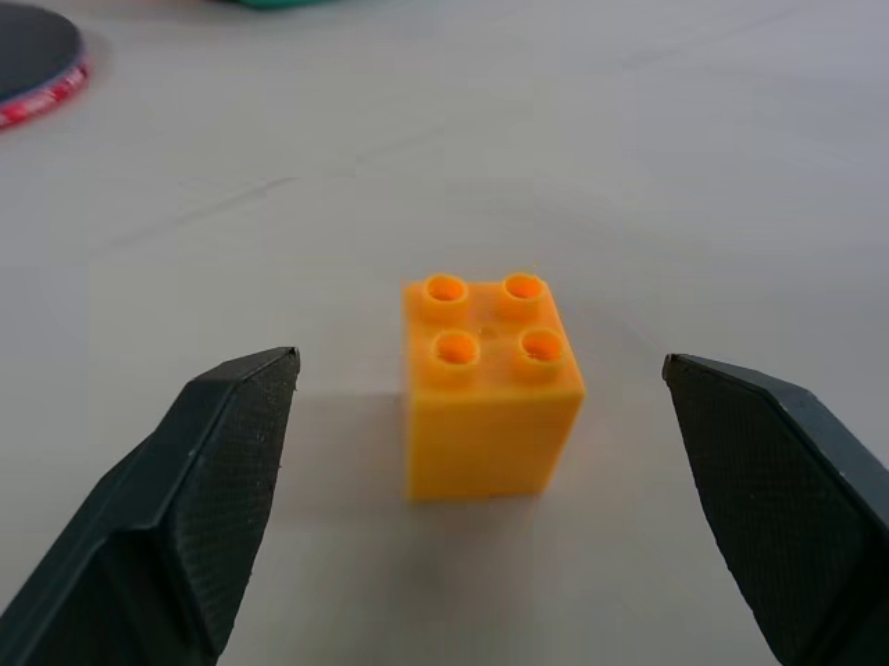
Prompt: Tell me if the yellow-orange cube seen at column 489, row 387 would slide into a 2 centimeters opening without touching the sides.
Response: Nope

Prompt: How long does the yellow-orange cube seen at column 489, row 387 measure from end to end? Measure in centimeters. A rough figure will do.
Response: 5 centimeters

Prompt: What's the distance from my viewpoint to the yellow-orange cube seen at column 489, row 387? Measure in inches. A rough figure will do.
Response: 4 inches

